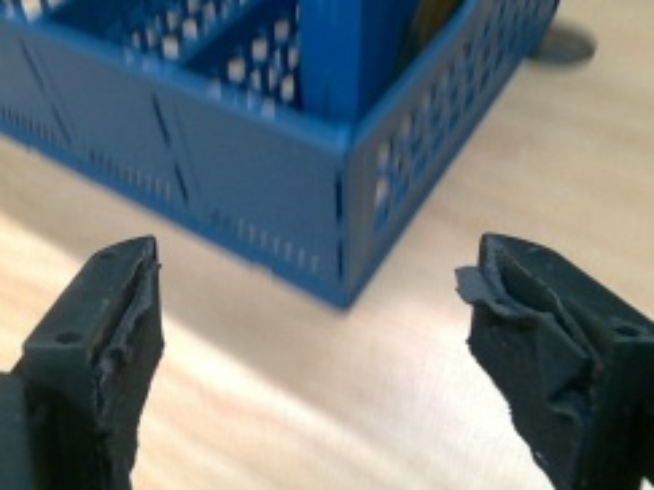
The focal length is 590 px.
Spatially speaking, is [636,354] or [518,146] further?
[518,146]

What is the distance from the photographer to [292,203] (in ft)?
0.721

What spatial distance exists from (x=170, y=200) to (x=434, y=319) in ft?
0.429

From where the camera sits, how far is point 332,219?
21.3 centimetres

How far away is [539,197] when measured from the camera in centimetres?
28.7

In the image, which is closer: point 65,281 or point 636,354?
point 636,354

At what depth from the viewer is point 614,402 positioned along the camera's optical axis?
0.073m

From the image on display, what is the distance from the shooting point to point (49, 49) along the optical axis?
23.6cm

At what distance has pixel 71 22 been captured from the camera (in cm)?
31.8

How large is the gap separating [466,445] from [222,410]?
92mm

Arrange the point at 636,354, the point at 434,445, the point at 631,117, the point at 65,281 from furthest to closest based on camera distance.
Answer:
the point at 631,117 > the point at 65,281 > the point at 434,445 > the point at 636,354

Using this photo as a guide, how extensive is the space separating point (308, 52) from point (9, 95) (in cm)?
16.2

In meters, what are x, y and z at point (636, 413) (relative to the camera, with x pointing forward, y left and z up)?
(0.074, -0.037, -0.020)

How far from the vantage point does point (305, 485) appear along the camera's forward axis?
210 millimetres

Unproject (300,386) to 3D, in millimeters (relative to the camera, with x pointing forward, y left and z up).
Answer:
(233, 11, -56)

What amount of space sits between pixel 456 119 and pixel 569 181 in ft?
0.215

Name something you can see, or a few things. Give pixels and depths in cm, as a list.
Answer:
- book (364, 4): 23.0 cm

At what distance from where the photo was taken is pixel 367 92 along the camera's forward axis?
0.267 meters
